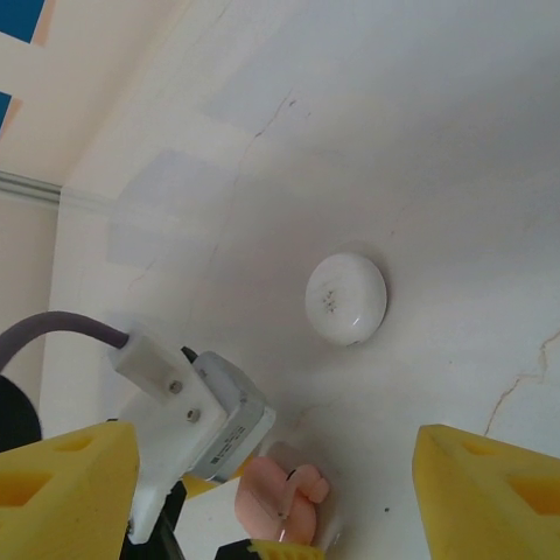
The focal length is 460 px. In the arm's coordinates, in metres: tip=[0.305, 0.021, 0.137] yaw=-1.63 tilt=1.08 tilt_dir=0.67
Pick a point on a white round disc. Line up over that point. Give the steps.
White round disc: at (347, 299)
Where the gripper would land: (540, 424)
Offset right in the image ≈ -0.075 m
Offset up in the image ≈ 0.057 m
Image right, in the arm's axes = (cos(yaw), sin(yaw)) = (cos(-1.63), sin(-1.63)) = (-0.059, -0.998)
Image up, in the arm's axes = (-sin(yaw), cos(yaw)) = (0.998, -0.059)
Move = offset right × image right + offset up × image up = -0.075 × (-0.059, -0.998) + 0.057 × (0.998, -0.059) = (0.061, 0.071) m
New position = tip + move = (0.305, 0.021) + (0.061, 0.071) = (0.366, 0.092) m
Distance to move = √(0.061² + 0.071²) = 0.094 m
Lined up already (within 0.02 m)? 0.094 ≥ 0.02, so no
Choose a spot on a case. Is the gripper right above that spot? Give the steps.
Case: at (270, 503)
Where the gripper would land: (540, 424)
Offset right in the image ≈ -0.137 m
Offset up in the image ≈ -0.047 m
Image right, in the arm's axes = (cos(yaw), sin(yaw)) = (cos(-1.63), sin(-1.63)) = (-0.059, -0.998)
Image up, in the arm's axes = (-sin(yaw), cos(yaw)) = (0.998, -0.059)
Move = offset right × image right + offset up × image up = -0.137 × (-0.059, -0.998) + (-0.047) × (0.998, -0.059) = (-0.039, 0.139) m
New position = tip + move = (0.305, 0.021) + (-0.039, 0.139) = (0.266, 0.160) m
Distance to move = √((-0.039)² + 0.139²) = 0.144 m
Lined up (within 0.02 m)? 0.144 ≥ 0.02, so no
